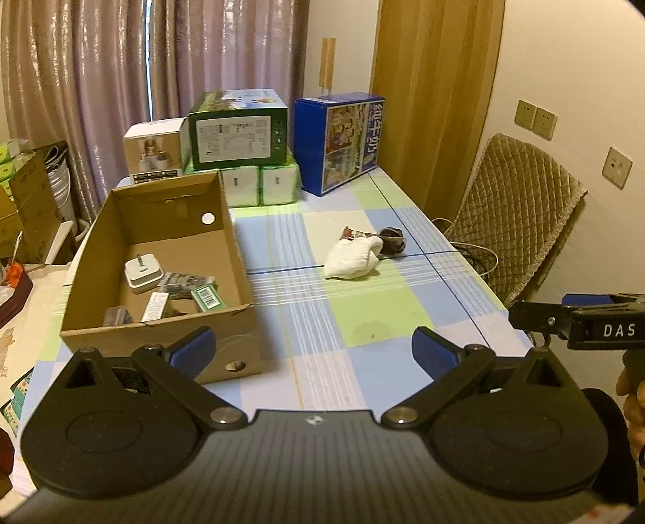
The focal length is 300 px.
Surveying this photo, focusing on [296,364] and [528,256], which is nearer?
[296,364]

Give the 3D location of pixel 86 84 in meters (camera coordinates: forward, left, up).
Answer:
(1.034, 1.192, 0.897)

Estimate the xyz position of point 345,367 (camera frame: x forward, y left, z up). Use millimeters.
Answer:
(373, -40, -145)

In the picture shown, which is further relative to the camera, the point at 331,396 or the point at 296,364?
the point at 296,364

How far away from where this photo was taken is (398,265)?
54.3cm

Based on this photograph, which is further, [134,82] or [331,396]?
[134,82]

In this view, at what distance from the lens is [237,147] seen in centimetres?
57.7

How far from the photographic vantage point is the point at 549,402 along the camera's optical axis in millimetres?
51

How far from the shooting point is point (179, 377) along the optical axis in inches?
2.90

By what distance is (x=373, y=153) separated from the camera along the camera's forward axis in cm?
83.5

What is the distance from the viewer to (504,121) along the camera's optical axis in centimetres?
84.0

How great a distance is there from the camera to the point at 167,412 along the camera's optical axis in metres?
0.056

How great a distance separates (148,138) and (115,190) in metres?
0.158

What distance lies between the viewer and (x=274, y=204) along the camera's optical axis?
67.7 cm

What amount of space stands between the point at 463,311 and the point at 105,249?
597 mm

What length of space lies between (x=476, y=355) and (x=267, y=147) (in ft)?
1.939

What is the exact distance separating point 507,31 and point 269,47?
1.146 metres

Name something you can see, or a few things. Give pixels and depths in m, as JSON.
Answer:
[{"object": "green packet", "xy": [209, 298], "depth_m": 0.372}, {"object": "blue box", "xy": [340, 139], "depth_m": 0.677}, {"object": "green box", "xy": [238, 135], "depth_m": 0.561}, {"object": "small white box", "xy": [155, 151], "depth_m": 0.558}, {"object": "open cardboard box", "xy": [238, 318], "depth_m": 0.278}, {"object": "padded chair", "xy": [520, 209], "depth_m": 0.793}]
